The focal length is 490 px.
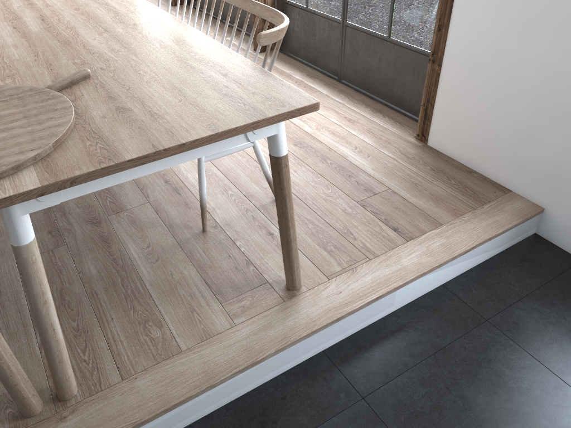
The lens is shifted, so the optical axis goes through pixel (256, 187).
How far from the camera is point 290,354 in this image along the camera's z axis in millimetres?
1665

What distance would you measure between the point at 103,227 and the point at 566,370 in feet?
6.05

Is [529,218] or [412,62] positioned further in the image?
[412,62]

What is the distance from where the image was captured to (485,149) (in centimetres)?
234

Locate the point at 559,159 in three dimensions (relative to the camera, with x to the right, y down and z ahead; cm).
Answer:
(125, -12, 204)

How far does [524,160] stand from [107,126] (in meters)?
1.80

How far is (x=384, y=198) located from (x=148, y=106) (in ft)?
4.17

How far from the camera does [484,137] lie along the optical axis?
232 cm

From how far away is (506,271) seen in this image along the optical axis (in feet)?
6.73

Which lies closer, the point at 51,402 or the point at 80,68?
the point at 51,402

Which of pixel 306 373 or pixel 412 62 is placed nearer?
pixel 306 373

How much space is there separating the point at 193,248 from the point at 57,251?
1.85 feet

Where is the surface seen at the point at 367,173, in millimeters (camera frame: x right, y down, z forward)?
(546, -70, 2443)

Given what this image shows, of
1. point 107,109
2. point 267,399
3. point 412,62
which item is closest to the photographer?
point 107,109

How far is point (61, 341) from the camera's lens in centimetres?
139

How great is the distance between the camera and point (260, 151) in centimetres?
212

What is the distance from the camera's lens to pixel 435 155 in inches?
101

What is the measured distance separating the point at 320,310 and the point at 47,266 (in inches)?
43.1

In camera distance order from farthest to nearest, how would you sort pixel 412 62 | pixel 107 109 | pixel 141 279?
pixel 412 62, pixel 141 279, pixel 107 109

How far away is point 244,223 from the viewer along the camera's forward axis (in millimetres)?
2156

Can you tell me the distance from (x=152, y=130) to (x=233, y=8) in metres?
3.39

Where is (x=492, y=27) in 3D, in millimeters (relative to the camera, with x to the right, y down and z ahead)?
(1004, -688, 2110)

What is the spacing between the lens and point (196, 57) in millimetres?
1732
